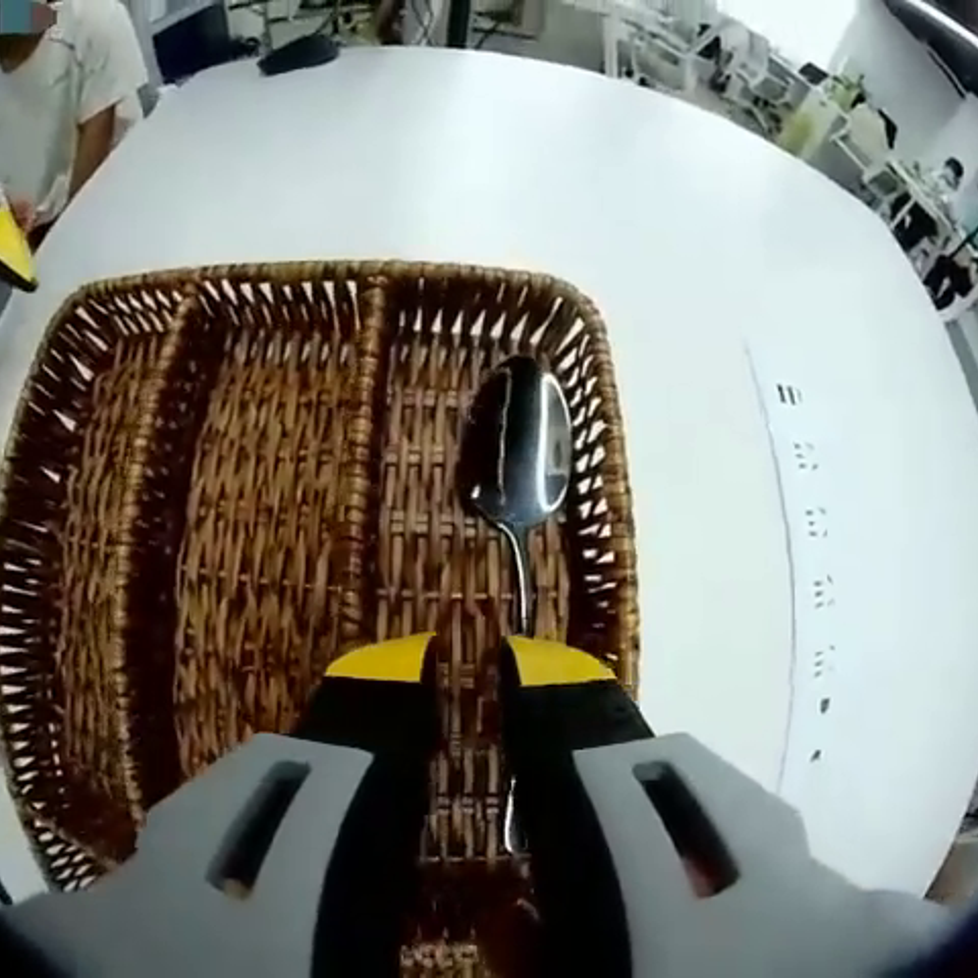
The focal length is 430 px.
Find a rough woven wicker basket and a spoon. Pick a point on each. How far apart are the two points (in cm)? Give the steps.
Rough woven wicker basket: at (229, 510), depth ≈ 15.3 cm
Spoon: at (514, 453), depth ≈ 14.0 cm
Difference across the image ≈ 11.1 cm
Depth difference = 15.3 − 14.0 = 1.3 cm
Straight-line distance = √(difference across the image² + depth difference²) = √(11.1² + 1.3²) = 11.2 cm
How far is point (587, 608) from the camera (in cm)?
13.8
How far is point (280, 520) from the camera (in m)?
0.154
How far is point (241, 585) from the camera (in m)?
0.144
